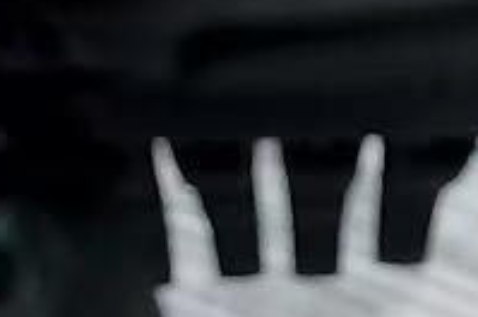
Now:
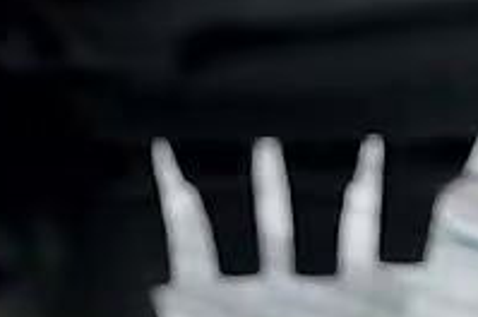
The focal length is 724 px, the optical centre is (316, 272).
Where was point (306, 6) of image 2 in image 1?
on the gripper
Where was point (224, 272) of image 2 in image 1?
on the gripper
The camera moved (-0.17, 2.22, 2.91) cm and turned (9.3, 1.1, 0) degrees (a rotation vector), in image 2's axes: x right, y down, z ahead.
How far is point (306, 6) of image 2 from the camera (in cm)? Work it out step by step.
In image 1: it moves with the camera, so can't triangulate
Estimated depth ≈ 6.0 cm
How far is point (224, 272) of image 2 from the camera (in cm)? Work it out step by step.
In image 1: it moves with the camera, so can't triangulate
Estimated depth ≈ 12.5 cm
